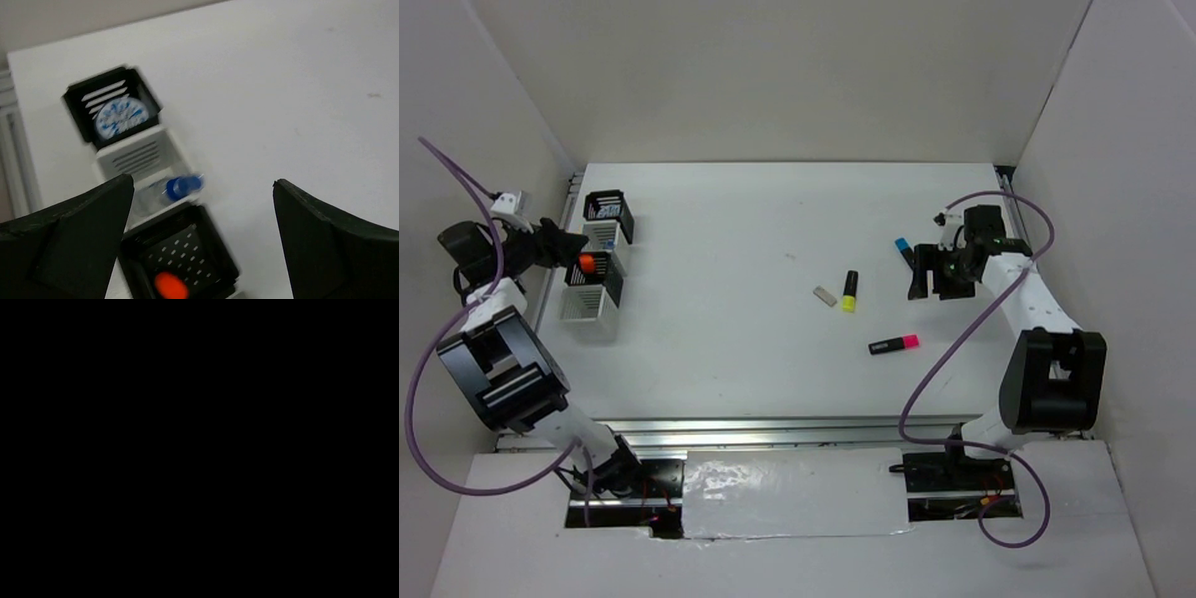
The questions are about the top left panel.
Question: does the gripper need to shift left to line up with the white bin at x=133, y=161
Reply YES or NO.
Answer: YES.

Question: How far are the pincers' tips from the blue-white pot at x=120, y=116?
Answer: 7.8 inches.

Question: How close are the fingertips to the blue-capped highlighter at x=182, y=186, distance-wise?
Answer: 3.6 inches.

